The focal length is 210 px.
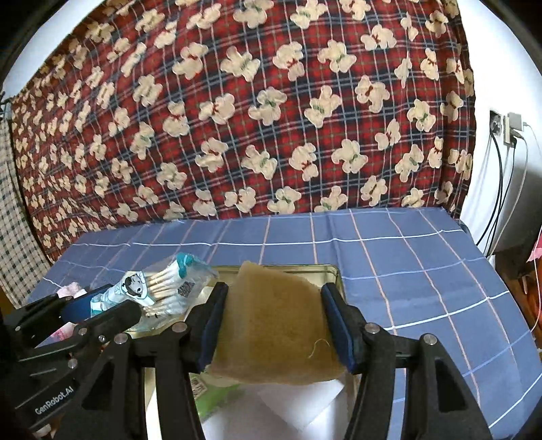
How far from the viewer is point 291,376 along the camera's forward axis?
0.242 ft

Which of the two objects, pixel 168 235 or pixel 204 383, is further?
pixel 168 235

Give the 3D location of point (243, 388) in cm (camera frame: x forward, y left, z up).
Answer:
(14.7, 2.7, -13.9)

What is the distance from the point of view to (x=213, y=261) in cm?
34.9

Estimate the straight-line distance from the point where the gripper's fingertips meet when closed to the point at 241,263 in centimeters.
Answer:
22.0

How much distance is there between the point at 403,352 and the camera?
60 millimetres

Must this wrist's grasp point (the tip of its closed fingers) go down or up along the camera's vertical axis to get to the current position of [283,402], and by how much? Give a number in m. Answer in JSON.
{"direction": "down", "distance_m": 0.104}

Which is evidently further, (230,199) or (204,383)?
(230,199)

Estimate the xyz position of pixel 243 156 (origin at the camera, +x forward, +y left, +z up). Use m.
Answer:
(0.395, 0.060, 0.154)

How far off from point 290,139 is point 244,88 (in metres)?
0.135

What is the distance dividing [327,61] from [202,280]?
40.7cm

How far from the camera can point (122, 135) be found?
0.339 m

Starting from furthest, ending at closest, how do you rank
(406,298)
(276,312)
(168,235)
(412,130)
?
(168,235), (412,130), (406,298), (276,312)

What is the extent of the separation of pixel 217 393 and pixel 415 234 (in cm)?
40.7

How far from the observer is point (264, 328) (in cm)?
8.0

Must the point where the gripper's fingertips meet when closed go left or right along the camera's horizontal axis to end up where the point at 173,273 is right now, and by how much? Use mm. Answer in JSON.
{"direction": "left", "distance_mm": 60}

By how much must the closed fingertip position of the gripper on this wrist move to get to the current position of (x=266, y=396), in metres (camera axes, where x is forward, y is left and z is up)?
(0.009, 0.007, -0.103)

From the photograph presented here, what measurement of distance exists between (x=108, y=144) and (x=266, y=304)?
1.738 ft

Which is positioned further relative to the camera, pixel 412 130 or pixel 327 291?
pixel 412 130

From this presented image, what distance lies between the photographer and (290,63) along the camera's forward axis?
0.282m

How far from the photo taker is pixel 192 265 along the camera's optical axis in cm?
11.5

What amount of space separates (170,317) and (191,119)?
368 mm

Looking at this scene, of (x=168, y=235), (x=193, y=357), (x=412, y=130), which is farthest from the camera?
(x=168, y=235)

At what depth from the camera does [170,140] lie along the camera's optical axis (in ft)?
1.190

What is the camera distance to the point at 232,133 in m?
0.364

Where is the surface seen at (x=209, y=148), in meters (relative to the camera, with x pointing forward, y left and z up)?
(0.380, 0.128, 0.171)

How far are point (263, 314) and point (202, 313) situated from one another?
28 mm
